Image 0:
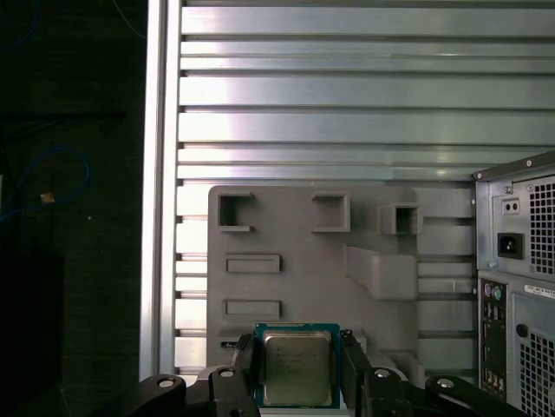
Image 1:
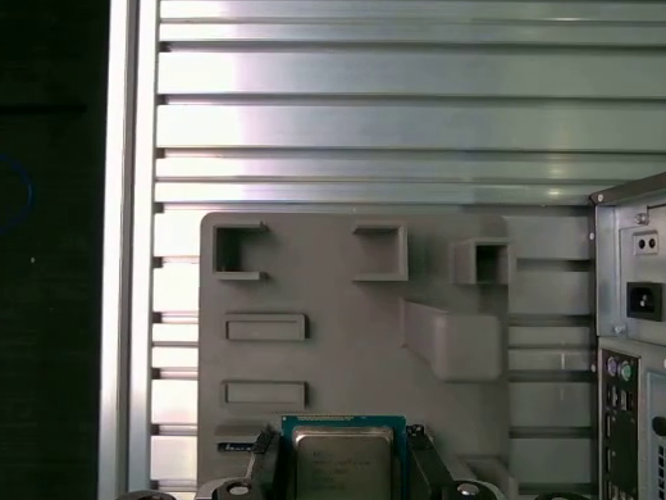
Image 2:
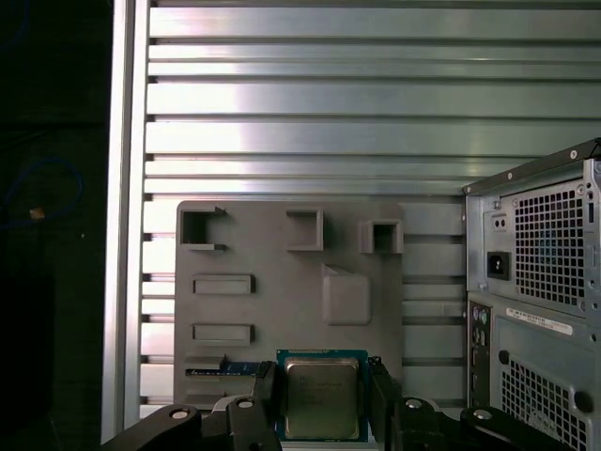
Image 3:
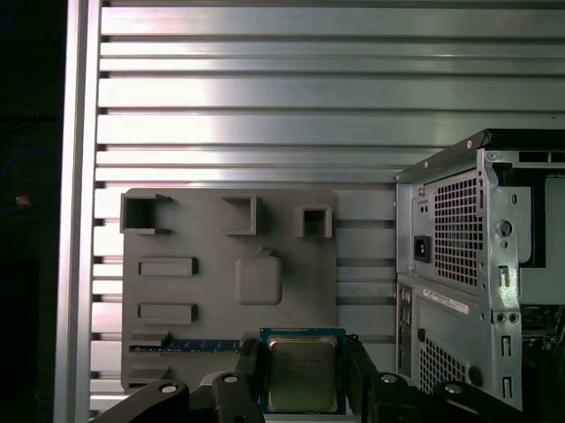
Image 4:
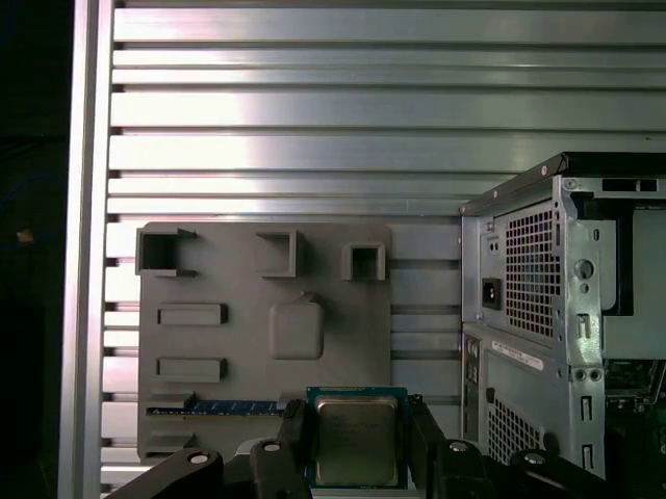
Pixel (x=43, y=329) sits 1.20m from the camera.
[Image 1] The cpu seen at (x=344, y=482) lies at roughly 0.14m from the camera.
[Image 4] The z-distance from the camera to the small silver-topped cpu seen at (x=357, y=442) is 0.15m.
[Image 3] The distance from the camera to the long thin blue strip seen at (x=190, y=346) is 0.34m.
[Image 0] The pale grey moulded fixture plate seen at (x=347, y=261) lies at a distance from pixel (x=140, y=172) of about 1.06m.
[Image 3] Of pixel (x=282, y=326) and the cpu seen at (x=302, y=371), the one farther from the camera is pixel (x=282, y=326).
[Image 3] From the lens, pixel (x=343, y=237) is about 0.36m away.
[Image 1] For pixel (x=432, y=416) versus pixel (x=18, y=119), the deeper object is pixel (x=18, y=119).
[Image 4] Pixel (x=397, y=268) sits 0.37m from the camera.
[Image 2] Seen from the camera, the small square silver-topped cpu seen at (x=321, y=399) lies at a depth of 0.14m.
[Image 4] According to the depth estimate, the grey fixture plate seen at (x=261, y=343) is 0.36m from the camera.
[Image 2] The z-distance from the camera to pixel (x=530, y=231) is 0.28m.
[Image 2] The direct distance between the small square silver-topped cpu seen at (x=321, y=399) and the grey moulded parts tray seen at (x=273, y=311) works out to 0.22m.
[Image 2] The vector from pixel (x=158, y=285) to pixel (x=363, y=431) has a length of 0.28m.
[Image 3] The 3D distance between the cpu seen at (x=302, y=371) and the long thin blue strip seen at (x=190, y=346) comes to 0.22m.
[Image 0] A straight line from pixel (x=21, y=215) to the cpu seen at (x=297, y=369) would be 1.42m long.
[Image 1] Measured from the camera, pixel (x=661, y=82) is 0.38m away.
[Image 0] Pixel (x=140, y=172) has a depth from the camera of 1.23m.
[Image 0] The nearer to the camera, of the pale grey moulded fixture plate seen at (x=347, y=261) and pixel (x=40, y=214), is the pale grey moulded fixture plate seen at (x=347, y=261).
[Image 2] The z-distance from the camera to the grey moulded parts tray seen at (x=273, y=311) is 0.36m.
